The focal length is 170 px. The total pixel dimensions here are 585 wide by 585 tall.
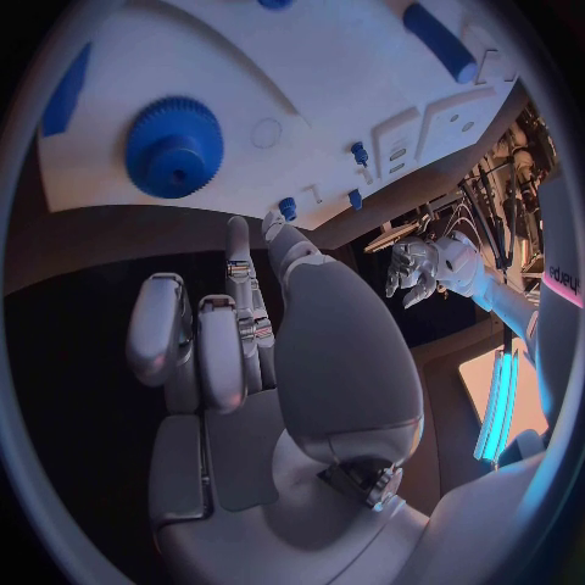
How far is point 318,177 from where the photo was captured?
0.178m

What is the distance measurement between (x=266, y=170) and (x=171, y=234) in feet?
0.401

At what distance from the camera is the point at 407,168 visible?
7.58 inches

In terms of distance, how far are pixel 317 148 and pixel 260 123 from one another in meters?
0.065

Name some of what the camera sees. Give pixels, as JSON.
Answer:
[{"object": "blue gear", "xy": [174, 146]}]

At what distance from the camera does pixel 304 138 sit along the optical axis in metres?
0.116

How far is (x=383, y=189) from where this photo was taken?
272 millimetres

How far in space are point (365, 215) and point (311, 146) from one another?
1.119ft

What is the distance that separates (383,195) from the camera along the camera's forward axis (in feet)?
1.000

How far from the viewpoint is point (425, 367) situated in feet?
6.400

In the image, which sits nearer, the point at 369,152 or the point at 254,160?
the point at 254,160

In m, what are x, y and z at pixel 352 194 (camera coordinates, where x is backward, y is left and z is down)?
(-0.239, -0.106, -0.129)

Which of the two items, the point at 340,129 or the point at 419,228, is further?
the point at 419,228

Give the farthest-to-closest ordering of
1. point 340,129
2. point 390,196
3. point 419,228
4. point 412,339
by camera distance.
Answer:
point 412,339 → point 419,228 → point 390,196 → point 340,129

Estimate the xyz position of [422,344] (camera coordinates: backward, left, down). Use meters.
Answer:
(-2.499, -2.603, 0.806)

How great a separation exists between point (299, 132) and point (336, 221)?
29.9cm

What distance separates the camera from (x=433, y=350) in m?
2.152

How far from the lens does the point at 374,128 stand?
0.119m
